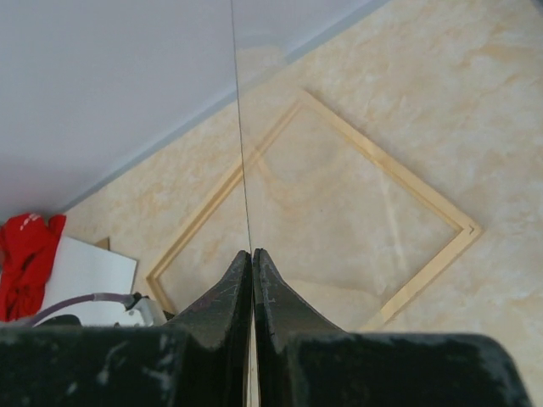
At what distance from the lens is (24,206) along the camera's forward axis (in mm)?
880

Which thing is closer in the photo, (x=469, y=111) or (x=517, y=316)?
(x=517, y=316)

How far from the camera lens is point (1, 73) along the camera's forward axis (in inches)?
21.64

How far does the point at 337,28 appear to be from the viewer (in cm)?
59.3

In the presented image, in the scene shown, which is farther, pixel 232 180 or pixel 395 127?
pixel 232 180

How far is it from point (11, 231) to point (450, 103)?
935 mm

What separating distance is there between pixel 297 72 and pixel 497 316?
0.450 metres

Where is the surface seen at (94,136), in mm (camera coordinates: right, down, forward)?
(-352, -134, 720)

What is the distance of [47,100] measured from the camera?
2.019 ft

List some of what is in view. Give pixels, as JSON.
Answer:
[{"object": "thin clear sheet", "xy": [245, 124]}]

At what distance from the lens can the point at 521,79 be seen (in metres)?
0.433

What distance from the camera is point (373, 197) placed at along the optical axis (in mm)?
489

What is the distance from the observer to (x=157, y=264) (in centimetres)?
66.7

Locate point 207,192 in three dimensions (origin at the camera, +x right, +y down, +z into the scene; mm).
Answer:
(-114, -19, 649)

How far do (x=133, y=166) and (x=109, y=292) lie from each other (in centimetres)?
26.7

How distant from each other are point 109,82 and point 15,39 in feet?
0.461

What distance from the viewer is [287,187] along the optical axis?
0.565 meters

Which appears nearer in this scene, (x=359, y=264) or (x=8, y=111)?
(x=359, y=264)
